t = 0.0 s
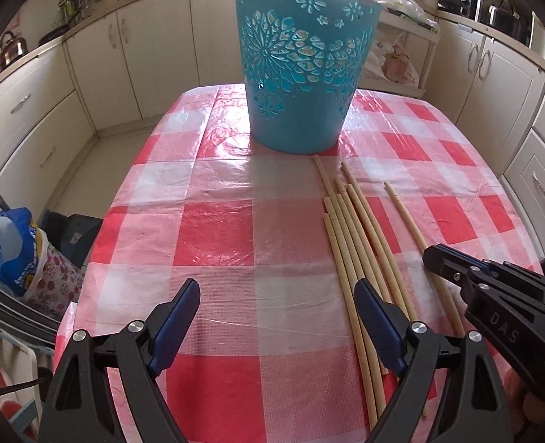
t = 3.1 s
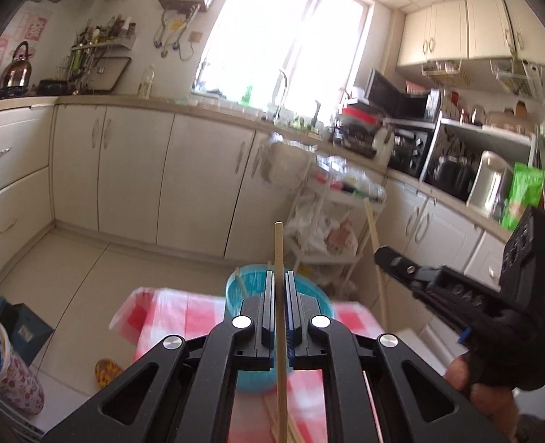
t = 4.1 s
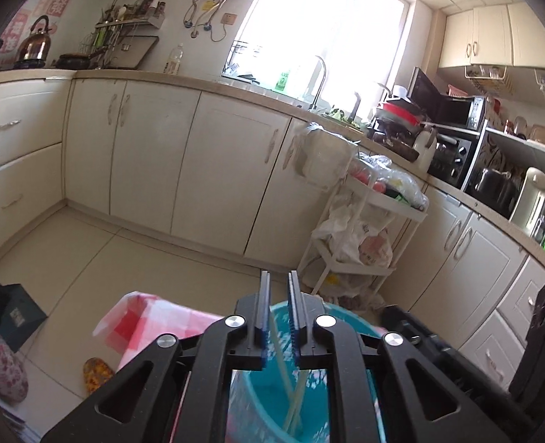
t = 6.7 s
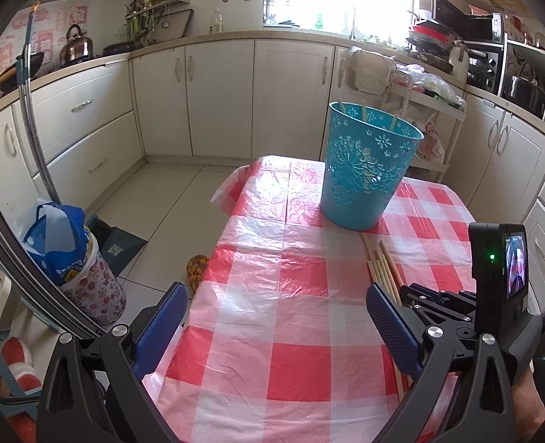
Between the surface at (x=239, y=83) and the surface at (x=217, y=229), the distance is 70.9 centimetres.
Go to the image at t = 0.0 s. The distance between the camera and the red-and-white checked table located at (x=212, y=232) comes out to 15.4 centimetres.
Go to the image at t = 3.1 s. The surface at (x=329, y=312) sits 18.8 centimetres from the camera.
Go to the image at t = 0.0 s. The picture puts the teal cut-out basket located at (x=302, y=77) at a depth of 14.0 centimetres.
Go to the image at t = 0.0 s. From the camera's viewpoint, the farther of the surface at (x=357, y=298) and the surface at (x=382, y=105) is the surface at (x=382, y=105).
